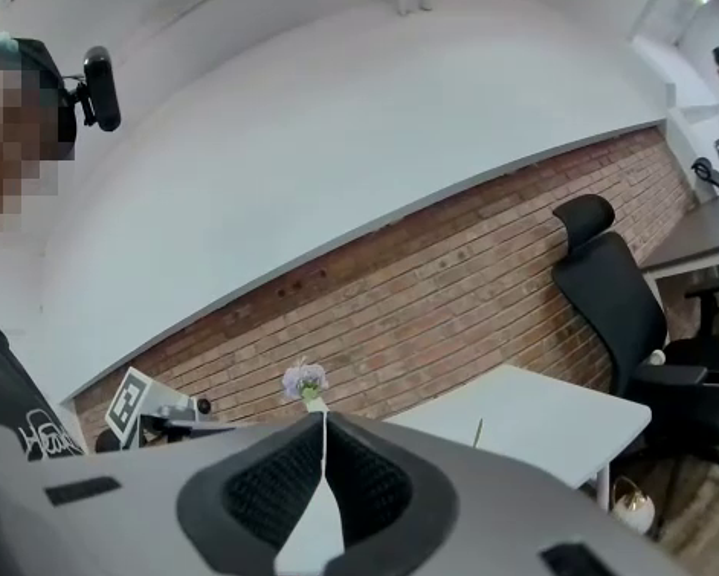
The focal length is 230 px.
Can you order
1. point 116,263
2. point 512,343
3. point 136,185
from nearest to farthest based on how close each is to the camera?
point 512,343 < point 116,263 < point 136,185

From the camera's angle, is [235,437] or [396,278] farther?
[396,278]

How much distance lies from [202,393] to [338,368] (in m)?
0.709

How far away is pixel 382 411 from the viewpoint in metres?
0.841

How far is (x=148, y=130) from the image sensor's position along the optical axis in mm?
1092

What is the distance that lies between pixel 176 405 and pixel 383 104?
1240 mm

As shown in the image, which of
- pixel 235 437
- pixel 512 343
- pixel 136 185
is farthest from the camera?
pixel 136 185

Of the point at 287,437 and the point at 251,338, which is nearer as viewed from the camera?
the point at 287,437

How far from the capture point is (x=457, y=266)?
2.993 feet

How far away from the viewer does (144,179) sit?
3.289 feet

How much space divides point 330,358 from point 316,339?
0.093 meters

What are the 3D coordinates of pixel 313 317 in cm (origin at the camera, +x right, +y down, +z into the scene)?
(-18.7, 11.9, 92.7)

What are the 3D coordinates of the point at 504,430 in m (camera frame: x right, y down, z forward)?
(0.366, 0.337, 0.475)

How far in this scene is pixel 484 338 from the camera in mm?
857

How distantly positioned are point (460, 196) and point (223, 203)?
3.417ft

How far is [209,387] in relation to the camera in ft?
2.980

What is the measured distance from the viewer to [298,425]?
9.2cm

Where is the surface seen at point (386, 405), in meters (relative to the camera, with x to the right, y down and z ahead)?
(0.117, 0.455, 0.844)

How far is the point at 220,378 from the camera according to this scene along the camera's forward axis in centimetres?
91.3

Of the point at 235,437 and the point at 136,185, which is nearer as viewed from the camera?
the point at 235,437

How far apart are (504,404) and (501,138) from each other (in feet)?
3.304

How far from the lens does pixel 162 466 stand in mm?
39

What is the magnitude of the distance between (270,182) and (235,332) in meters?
0.685
